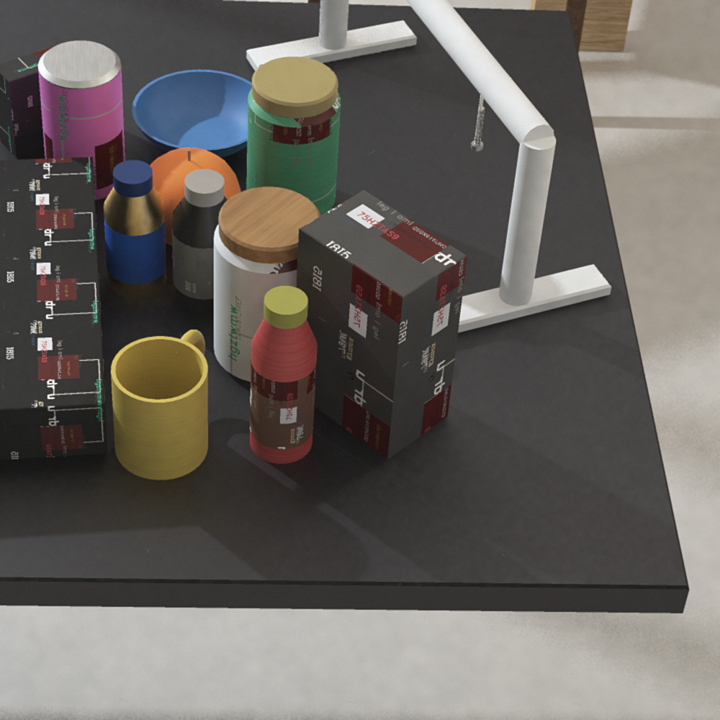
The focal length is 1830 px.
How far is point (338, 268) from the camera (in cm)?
126.5
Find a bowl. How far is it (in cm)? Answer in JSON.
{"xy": [195, 111], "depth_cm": 162.9}
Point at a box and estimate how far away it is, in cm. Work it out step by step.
Pixel: (381, 320)
Opposite edges: (359, 438), (387, 205)
Size in pixels = sqrt((387 - 359)^2 + (438 - 205)^2) = 235 px
True size: about 17.6 cm
Distance from the camera = focal length * true size / size in pixels = 1830 * 17.6 / 235 = 137.1 cm
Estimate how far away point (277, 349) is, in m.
1.257
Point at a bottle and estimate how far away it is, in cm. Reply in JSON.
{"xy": [196, 240], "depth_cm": 139.1}
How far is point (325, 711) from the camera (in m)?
1.939
